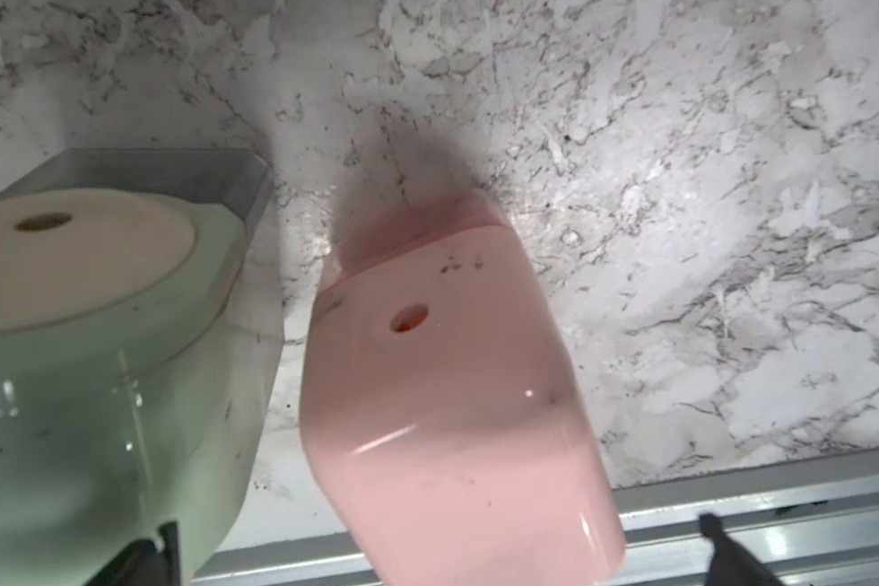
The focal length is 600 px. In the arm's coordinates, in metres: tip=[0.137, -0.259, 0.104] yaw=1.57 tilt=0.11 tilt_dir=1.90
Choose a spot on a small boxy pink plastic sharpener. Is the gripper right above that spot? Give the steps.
Small boxy pink plastic sharpener: pixel (448, 389)
Spot straight below the gripper: (414, 487)
Gap right in the picture ~ 0.006 m
Gap up in the picture ~ 0.020 m
Picture right, in the arm's axes = (cos(yaw), sin(yaw)) = (cos(1.57), sin(1.57)) = (0.001, 1.000)
Picture up, in the arm's axes = (-sin(yaw), cos(yaw)) = (-1.000, 0.001)
Move = gap right * picture right + gap up * picture up = 0.006 * (0.001, 1.000) + 0.020 * (-1.000, 0.001) = (-0.020, 0.006) m
New position = tip + move = (0.137, -0.259) + (-0.020, 0.006) = (0.117, -0.253) m
Length of the move = sqrt((-0.020)**2 + 0.006**2) = 0.021 m
Lined up (within 0.02 m)? 0.021 >= 0.02, so no
